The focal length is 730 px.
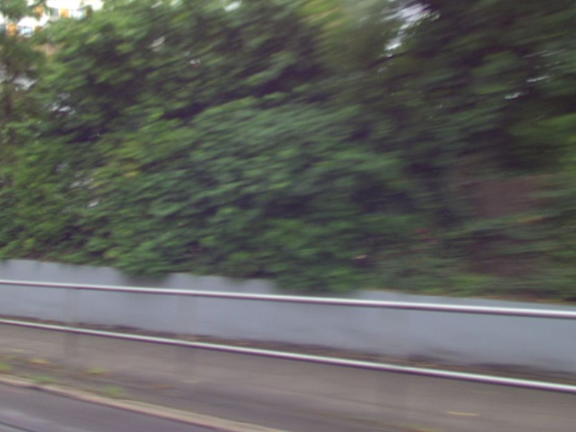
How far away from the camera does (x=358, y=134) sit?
28.5ft

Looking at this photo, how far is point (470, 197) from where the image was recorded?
25.8ft

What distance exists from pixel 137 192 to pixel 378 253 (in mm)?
3424

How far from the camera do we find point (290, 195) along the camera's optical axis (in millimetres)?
8649

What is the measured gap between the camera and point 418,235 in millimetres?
8115

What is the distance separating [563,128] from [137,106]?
5.64 m

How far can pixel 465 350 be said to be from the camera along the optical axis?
7.56m

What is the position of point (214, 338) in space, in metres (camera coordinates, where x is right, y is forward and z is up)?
(-0.95, 9.29, -1.52)

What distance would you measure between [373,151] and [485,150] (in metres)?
1.13

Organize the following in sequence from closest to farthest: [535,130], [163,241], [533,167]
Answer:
[535,130] < [533,167] < [163,241]

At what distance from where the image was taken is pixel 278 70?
9472 millimetres

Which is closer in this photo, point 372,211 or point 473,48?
point 473,48

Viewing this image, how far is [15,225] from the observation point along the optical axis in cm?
1217

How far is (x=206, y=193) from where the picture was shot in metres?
9.48

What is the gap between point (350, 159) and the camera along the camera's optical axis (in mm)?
8254

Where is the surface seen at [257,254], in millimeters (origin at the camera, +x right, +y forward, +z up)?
(-394, 9057, -458)

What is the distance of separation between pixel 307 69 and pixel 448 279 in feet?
12.1

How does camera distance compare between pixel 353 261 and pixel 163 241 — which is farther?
pixel 163 241

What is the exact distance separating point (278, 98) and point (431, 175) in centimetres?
229

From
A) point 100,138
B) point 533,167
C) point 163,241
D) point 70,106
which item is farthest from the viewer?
point 70,106

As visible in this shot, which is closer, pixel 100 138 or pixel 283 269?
pixel 283 269

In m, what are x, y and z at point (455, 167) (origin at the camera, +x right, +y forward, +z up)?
(1.70, 7.91, 0.49)

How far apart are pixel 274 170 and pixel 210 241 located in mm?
1557
